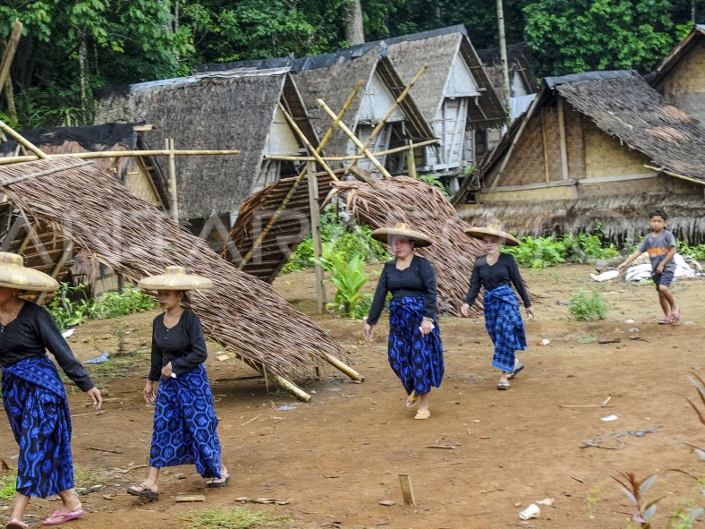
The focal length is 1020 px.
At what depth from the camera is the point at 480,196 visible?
20966mm

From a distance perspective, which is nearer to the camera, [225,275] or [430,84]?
[225,275]

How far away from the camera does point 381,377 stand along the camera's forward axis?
9.67m

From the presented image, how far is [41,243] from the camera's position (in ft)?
32.2

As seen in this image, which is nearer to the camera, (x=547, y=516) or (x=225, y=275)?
(x=547, y=516)

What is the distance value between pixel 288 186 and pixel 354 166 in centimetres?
220

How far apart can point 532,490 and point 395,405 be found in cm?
262

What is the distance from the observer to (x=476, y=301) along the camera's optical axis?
39.9 feet

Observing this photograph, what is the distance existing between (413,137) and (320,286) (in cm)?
1069

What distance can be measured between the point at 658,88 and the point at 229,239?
42.3ft

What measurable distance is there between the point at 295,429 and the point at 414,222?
4.54 metres

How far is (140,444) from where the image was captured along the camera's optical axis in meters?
7.66

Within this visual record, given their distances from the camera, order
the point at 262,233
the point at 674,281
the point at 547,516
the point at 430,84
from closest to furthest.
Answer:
the point at 547,516
the point at 262,233
the point at 674,281
the point at 430,84

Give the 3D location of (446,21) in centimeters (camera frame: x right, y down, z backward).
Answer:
(297, -764, -3208)

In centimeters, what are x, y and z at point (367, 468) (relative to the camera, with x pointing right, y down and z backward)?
(9, 130, -657)

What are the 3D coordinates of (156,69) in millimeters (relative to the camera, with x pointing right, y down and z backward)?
(-4319, -4290, -22196)

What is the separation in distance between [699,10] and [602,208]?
1452 cm

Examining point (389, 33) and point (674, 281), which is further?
point (389, 33)

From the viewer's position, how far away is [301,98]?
20738 mm

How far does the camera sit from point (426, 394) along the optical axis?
7.85m

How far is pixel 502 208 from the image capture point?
20094 millimetres

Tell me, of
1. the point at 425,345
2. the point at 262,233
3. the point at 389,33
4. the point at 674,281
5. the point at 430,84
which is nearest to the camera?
the point at 425,345

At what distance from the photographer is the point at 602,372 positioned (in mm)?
8971
